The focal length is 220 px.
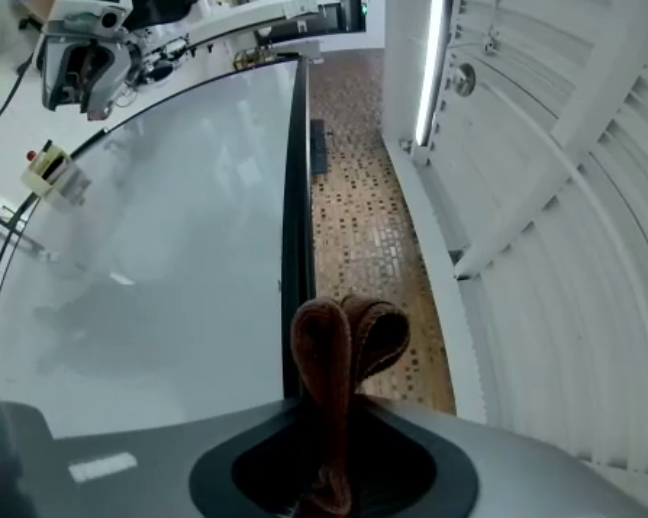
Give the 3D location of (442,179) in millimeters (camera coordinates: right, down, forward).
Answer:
(1218, -864, 2074)

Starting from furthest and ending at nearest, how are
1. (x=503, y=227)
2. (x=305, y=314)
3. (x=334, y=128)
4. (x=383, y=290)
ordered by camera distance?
(x=334, y=128)
(x=383, y=290)
(x=503, y=227)
(x=305, y=314)

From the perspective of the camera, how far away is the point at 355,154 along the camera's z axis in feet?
8.23

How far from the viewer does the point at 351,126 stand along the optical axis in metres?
2.78

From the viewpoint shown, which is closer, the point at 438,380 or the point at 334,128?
the point at 438,380

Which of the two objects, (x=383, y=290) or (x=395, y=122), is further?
(x=395, y=122)

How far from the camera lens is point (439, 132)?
6.396 ft

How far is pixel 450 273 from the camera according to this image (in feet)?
5.54

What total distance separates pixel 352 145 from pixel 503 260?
6.965ft

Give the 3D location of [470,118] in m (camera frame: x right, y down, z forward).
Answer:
(1.141, -1.177, 1.428)

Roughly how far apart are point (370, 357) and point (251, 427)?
6.1cm

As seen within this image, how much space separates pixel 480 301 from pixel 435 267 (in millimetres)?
484

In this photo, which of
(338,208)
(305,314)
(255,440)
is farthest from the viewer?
(338,208)

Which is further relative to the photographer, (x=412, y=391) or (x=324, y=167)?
(x=324, y=167)

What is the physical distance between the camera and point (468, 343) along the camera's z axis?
136.0cm

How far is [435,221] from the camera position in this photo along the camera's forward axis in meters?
1.97

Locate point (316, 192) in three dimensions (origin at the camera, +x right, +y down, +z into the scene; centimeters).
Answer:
(-7.9, -69.8, 227.8)

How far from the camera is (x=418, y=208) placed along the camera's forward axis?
2.06 meters

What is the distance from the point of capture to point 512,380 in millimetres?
1074

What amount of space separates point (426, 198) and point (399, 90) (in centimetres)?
134.9

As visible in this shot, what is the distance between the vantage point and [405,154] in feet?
8.19

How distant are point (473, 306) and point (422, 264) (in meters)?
0.56

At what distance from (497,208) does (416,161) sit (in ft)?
4.45
